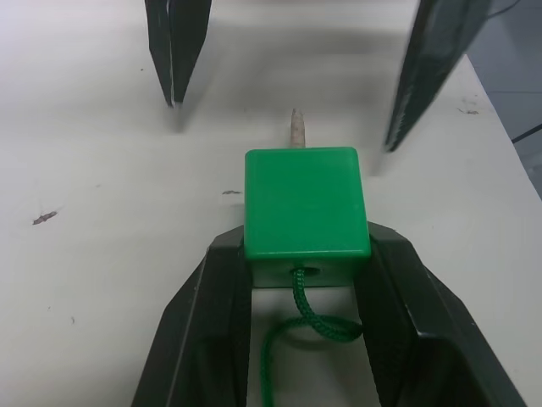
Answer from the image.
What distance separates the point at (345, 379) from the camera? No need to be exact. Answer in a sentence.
The point at (345, 379) sits about 82 mm away.
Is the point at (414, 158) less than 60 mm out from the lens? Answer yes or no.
No
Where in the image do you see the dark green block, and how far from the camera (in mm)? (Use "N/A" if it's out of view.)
(306, 198), 79 mm
